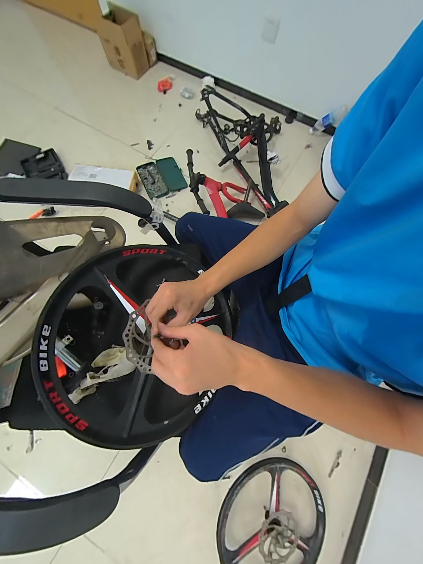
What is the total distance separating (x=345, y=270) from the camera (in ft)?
0.896

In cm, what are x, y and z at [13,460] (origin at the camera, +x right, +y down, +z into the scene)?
(-79.5, 71.6, 76.9)

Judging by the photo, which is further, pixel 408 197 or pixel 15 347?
pixel 15 347

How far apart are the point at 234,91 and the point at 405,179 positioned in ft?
5.437

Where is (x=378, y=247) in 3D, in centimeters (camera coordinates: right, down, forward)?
(19.9, -4.2, 22.9)

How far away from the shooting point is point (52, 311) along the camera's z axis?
0.341 meters

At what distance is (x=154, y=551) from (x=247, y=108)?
231.0 centimetres

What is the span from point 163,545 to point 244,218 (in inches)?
56.47

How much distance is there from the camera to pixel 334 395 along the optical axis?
238 mm

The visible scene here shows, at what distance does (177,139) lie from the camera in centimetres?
127.4

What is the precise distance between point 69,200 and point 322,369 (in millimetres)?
517

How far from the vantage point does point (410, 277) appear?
205mm

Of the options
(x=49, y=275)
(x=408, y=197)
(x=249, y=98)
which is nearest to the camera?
(x=408, y=197)

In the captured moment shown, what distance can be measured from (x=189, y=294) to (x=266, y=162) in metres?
1.136

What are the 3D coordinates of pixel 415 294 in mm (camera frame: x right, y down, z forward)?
(213, 13, 201)

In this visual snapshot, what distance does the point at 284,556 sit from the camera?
665mm

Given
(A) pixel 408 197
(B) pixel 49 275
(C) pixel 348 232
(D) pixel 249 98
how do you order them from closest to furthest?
(A) pixel 408 197 < (C) pixel 348 232 < (B) pixel 49 275 < (D) pixel 249 98

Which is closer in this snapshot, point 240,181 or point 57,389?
point 57,389

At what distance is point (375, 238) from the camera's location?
230mm

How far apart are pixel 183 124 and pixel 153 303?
1.486 metres

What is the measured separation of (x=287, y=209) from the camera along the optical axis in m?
0.357

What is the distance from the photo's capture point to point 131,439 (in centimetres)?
36.3

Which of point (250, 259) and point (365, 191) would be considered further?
point (250, 259)
